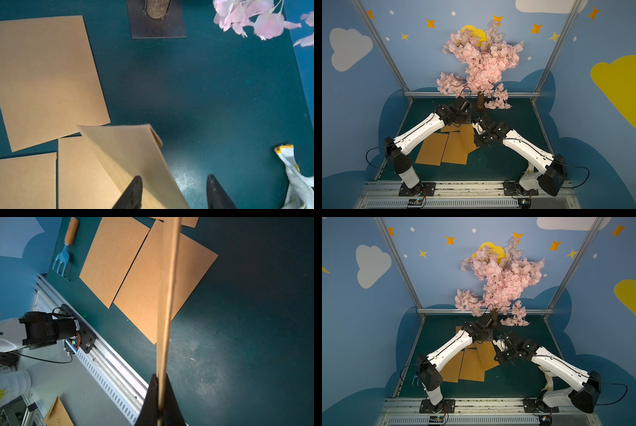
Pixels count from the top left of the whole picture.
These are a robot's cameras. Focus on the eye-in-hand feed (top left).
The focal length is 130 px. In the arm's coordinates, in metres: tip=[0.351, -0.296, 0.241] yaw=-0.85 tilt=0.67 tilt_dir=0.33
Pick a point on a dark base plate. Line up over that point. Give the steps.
Dark base plate: pixel (157, 28)
Going straight down, the gripper lands at: (174, 178)
Gap right in the picture: about 0.020 m, ignoring height (the point only appears left of the landing spot because of the viewpoint)
Gap up in the picture: about 0.261 m
Picture right, in the arm's axes = (cos(yaw), sin(yaw)) = (cos(-0.85), sin(-0.85)) = (0.660, -0.751)
Picture up, in the arm's axes = (-sin(yaw), cos(yaw)) = (0.751, 0.660)
Move = gap right * picture right + gap up * picture up = 0.020 * (0.660, -0.751) + 0.261 * (0.751, 0.660) = (0.209, 0.157) m
Target = tip + move = (0.351, -0.296) + (0.209, 0.157) = (0.560, -0.139) m
Distance to move = sqrt(0.209^2 + 0.157^2) = 0.261 m
Lined up before moving (within 0.02 m)? 0.261 >= 0.02, so no
